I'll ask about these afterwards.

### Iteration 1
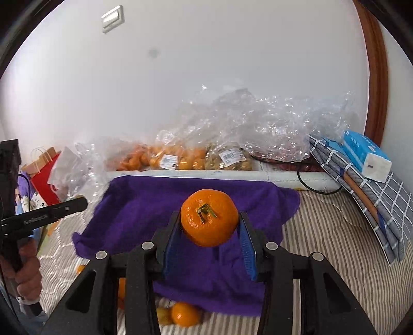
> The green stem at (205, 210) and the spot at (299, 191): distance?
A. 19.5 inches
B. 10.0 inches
B.
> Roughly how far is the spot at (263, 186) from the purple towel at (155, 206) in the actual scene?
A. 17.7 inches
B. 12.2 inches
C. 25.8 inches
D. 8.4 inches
D.
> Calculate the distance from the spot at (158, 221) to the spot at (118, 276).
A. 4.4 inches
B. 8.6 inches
B.

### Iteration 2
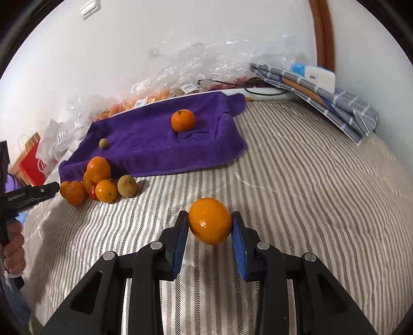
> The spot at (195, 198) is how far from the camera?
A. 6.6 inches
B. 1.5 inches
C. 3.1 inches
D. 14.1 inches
A.
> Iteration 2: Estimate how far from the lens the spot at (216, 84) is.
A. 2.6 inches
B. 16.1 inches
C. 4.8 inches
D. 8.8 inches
B.

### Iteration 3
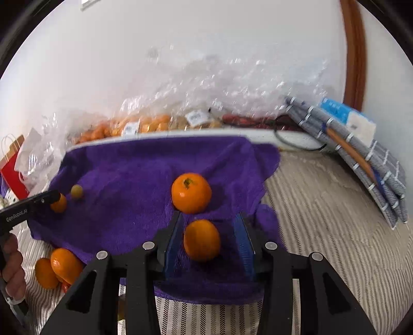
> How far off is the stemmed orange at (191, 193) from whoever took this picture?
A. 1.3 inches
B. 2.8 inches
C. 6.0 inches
C.
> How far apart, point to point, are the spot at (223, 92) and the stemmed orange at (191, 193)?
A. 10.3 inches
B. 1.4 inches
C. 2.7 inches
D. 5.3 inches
A.

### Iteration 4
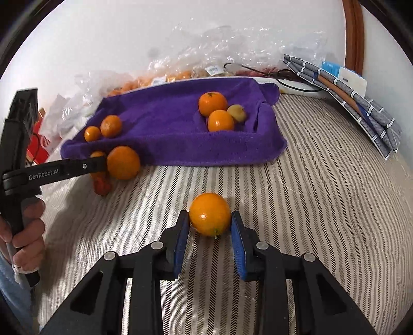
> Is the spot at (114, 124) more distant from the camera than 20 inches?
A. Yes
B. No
B.
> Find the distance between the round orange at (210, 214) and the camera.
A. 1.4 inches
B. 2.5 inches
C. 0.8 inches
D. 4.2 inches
D.
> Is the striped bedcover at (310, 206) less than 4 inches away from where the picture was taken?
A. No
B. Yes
A.
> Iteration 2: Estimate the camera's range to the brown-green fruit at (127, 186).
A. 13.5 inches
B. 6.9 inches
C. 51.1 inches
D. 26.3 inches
B.
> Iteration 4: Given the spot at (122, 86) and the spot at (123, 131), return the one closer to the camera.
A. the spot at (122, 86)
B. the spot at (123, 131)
B.
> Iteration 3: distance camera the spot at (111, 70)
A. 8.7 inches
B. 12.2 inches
B.
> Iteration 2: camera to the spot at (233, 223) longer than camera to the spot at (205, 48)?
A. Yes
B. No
B.
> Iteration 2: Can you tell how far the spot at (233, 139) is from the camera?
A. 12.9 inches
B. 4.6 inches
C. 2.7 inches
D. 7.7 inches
D.
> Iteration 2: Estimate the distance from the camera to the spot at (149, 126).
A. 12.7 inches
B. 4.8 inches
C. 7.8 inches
A.
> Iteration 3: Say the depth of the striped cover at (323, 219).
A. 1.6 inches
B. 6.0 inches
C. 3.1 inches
B.
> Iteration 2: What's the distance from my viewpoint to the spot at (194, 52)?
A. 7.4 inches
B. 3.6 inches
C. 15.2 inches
C.
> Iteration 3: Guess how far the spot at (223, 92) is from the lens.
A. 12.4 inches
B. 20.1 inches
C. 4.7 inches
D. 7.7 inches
A.
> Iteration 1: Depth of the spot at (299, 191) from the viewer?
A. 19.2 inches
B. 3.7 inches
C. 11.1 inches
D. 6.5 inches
C.
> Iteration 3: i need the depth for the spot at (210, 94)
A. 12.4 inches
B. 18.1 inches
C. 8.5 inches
A.
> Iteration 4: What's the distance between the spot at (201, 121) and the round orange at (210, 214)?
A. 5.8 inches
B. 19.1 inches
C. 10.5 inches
A.
